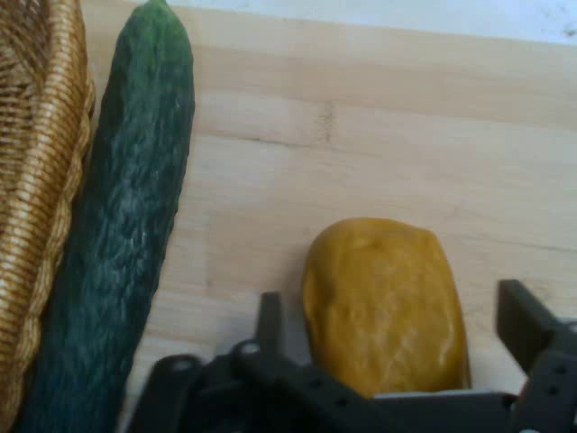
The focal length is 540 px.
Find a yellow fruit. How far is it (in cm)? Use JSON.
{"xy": [385, 327], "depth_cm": 18.4}
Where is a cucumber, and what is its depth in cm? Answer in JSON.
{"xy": [106, 279], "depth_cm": 19.8}
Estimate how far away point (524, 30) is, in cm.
27.1
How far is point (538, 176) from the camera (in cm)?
24.6
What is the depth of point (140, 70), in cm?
21.7
